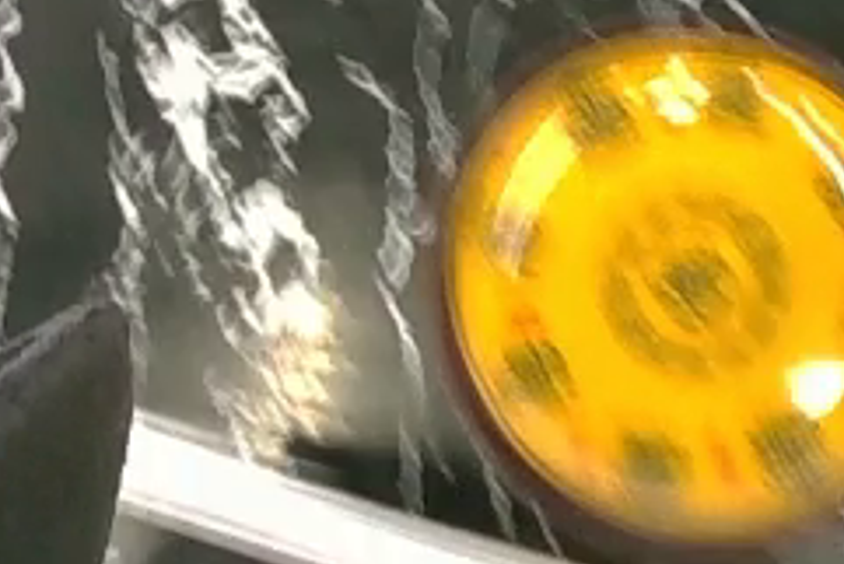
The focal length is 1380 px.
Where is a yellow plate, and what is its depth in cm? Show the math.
Position in the image: (702, 257)
Opposite edges: (602, 519), (778, 50)
Apparent size = √((778 − 602)² + (519 − 50)²) = 501 px
Real size ≈ 14.3 cm
Depth = focal length × real size / apparent size = 1380 × 14.3 / 501 = 39.4 cm
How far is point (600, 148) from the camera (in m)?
0.401
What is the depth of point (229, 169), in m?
0.425
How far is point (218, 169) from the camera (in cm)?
42.6
